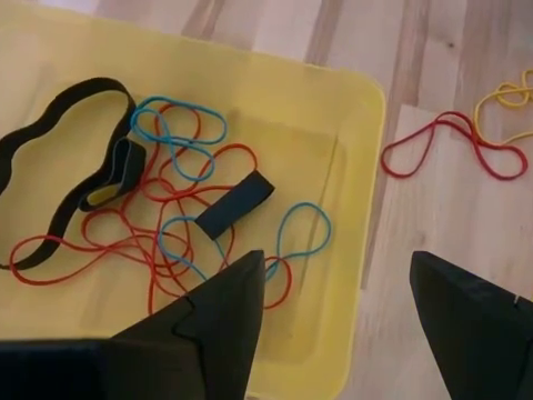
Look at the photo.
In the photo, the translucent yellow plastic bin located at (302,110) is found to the left of the gripper.
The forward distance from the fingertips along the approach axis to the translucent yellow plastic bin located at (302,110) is 188 mm.
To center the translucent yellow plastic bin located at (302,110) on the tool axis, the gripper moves 14 mm left and 28 mm up.
